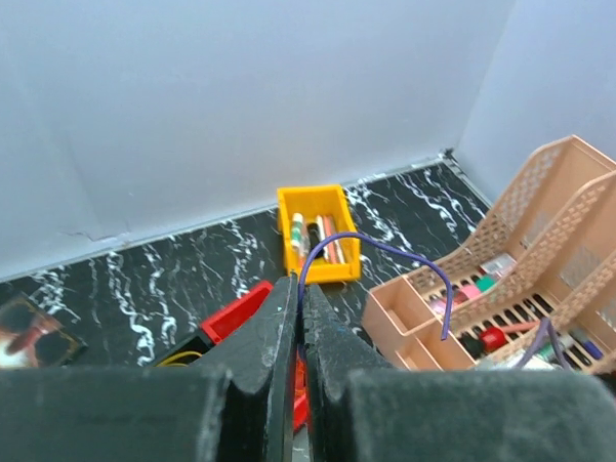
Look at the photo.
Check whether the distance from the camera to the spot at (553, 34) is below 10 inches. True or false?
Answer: False
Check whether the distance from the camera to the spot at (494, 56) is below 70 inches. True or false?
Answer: True
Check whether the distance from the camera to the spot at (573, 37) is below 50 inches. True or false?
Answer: True
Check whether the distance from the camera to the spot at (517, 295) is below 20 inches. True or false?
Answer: False
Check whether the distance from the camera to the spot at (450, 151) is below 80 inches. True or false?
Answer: True
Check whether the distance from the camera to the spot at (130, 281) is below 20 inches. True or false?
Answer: False
